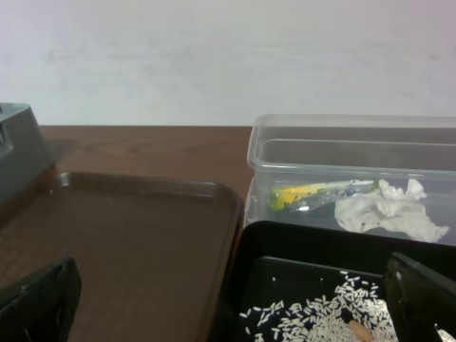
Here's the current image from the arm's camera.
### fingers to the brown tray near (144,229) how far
Approx. 28.7 centimetres

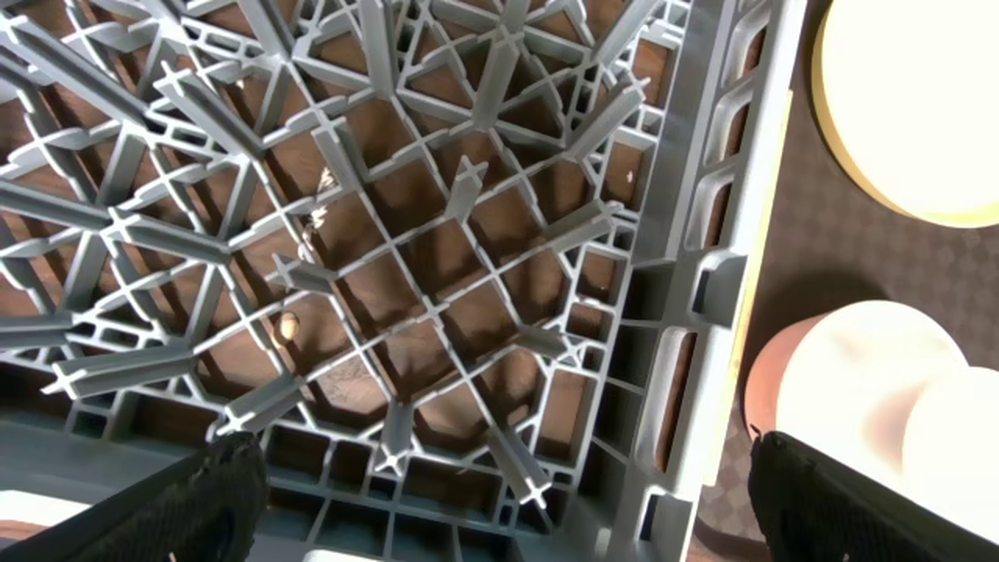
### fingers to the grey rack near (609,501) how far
Approx. 17.1 centimetres

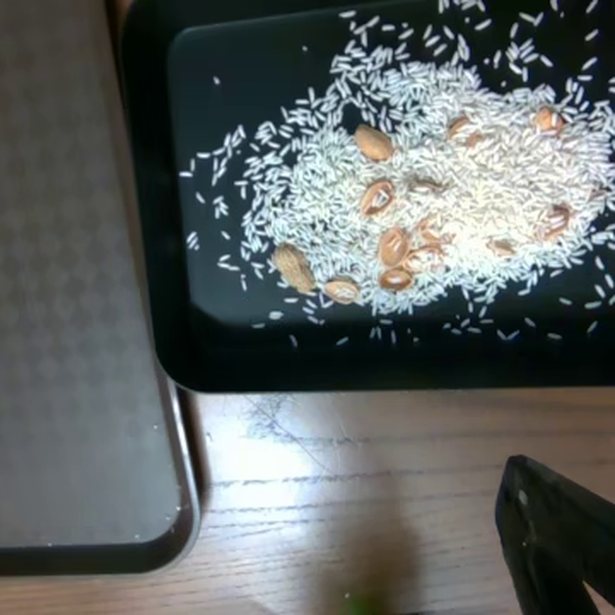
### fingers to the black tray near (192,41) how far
Approx. 24.3 centimetres

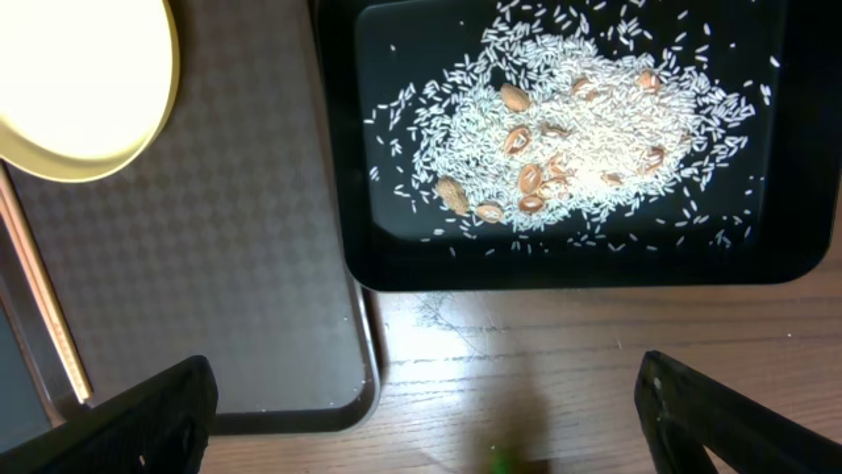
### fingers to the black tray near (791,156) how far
Approx. 27.7 centimetres

